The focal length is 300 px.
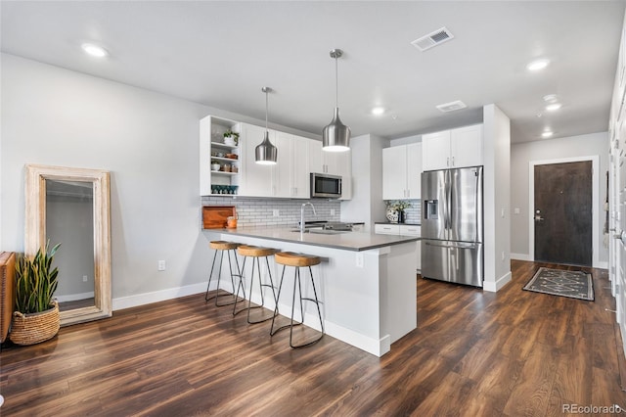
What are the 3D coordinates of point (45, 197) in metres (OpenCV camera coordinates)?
(-2.57, -0.11, 2.88)

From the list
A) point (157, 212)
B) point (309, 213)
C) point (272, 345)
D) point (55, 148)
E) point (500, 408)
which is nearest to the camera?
point (500, 408)

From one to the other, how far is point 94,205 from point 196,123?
5.05ft

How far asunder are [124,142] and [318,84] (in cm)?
228

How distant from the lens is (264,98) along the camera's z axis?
3.79 meters

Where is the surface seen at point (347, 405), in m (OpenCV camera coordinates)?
(0.20, 1.14, 1.73)

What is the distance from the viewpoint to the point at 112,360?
88.7 inches

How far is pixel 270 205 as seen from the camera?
483cm

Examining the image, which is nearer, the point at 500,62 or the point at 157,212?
the point at 500,62

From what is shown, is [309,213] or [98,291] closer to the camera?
[98,291]

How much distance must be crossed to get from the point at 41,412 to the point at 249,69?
2995 millimetres

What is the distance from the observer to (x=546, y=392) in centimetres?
185

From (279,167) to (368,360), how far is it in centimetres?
301

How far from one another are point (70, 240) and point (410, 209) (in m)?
5.18

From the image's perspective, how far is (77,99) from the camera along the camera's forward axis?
3088 mm

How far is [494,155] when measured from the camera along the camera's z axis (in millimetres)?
4039

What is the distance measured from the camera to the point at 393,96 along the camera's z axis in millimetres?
3727

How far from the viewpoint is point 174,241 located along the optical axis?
3.76 meters

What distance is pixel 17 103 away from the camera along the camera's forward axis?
2.77 meters

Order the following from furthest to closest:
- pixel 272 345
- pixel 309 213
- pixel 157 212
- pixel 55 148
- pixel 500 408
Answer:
pixel 309 213, pixel 157 212, pixel 55 148, pixel 272 345, pixel 500 408

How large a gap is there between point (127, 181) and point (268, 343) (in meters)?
2.41

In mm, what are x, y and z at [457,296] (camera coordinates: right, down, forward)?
(1861, 1130, 3869)
